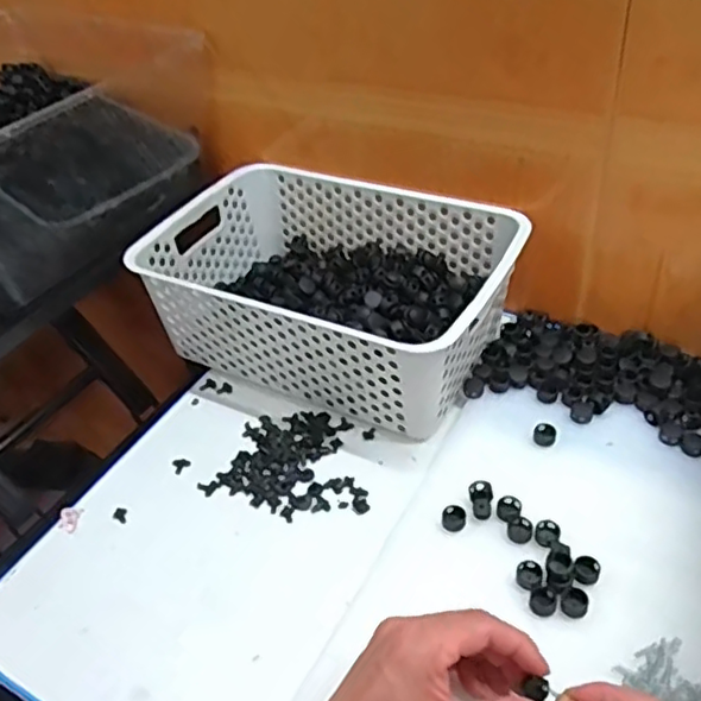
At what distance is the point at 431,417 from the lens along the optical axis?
22.88 inches

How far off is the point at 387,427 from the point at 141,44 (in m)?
0.470

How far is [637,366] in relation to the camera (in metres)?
0.608

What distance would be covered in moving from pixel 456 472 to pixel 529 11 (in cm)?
35.0

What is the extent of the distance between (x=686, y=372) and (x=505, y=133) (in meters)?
0.255

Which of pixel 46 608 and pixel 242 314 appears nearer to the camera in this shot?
pixel 46 608

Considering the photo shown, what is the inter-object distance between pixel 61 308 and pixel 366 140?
35.1cm

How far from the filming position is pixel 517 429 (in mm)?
575

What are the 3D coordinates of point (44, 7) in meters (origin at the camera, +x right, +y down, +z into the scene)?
(-0.327, -0.366, 0.771)

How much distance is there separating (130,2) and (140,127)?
0.391 ft

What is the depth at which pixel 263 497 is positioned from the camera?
561 millimetres

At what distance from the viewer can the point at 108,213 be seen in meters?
0.670

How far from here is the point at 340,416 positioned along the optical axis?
2.011 feet

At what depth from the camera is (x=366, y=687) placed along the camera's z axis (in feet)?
1.235

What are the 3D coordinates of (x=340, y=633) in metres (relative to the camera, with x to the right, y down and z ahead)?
(-0.007, 0.183, 0.465)

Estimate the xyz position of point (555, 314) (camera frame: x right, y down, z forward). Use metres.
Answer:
(0.195, -0.034, 0.686)

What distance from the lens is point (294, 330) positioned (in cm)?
56.9

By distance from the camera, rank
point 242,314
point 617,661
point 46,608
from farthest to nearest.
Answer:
point 242,314, point 46,608, point 617,661

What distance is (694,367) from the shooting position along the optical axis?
604 mm

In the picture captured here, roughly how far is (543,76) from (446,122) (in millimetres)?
122

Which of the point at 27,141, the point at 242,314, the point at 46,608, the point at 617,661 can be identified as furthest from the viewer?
the point at 27,141

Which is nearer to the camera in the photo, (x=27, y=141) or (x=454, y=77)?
(x=454, y=77)
